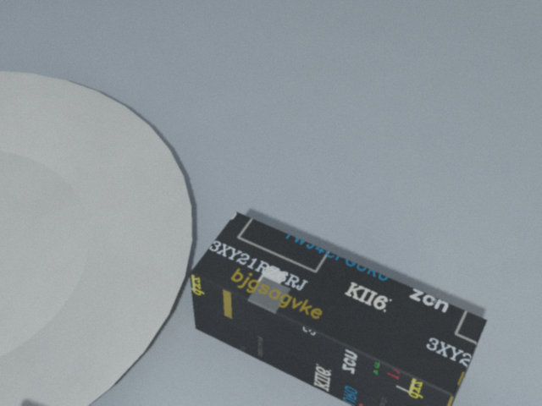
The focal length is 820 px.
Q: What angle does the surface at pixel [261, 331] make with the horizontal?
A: Roughly 90°.
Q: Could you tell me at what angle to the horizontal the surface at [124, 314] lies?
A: Roughly 12°.
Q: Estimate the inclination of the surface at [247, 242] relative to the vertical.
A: Roughly 90°.
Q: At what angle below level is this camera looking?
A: Roughly 49°.
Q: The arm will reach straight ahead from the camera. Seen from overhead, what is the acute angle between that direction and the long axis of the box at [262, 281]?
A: Roughly 62°.
